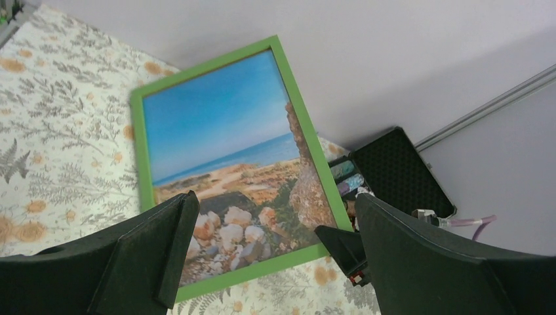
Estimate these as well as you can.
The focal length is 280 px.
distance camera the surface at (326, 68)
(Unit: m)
around 0.754 m
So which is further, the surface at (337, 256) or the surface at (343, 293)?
the surface at (343, 293)
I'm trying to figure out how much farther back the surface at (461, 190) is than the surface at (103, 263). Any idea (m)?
around 0.826 m
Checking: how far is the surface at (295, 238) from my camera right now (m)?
around 0.439 m
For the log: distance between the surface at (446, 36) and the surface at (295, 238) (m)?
around 0.624 m
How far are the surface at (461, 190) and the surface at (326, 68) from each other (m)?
around 0.589 m
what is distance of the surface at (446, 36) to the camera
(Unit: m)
around 0.684 m
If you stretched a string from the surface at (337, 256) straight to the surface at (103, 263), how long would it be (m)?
around 0.375 m
